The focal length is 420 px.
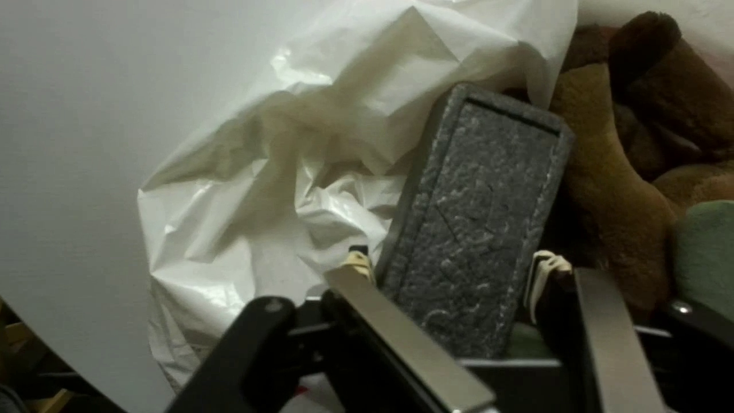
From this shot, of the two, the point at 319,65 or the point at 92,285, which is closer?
the point at 319,65

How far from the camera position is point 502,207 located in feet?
0.487

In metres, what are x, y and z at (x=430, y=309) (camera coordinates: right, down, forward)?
(0.022, 0.035, 0.146)

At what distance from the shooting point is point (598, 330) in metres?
0.097

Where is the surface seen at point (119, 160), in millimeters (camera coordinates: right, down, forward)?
(-130, -25, 219)

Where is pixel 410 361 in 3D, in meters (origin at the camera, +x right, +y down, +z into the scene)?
(0.008, 0.030, 0.084)

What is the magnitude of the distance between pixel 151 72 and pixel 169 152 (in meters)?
0.040

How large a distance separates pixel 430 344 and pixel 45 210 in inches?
9.57

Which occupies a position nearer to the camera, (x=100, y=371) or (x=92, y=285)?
(x=92, y=285)

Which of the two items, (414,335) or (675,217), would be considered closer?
(414,335)

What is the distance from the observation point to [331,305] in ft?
0.389

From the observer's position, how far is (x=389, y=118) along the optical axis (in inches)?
6.04

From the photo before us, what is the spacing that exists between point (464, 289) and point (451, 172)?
0.041 meters

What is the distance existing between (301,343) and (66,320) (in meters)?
0.251

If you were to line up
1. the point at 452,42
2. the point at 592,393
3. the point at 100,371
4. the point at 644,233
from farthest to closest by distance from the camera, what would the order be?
the point at 100,371
the point at 644,233
the point at 452,42
the point at 592,393

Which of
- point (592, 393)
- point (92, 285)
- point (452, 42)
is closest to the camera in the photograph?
point (592, 393)

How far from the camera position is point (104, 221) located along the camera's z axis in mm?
238

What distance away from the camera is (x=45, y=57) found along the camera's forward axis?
193mm

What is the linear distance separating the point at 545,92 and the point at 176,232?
0.155 m

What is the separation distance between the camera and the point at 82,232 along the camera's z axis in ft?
0.794

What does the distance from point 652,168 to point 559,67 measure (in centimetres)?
8.0

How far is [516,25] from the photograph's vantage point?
14.1 cm

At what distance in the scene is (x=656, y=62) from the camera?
172 millimetres
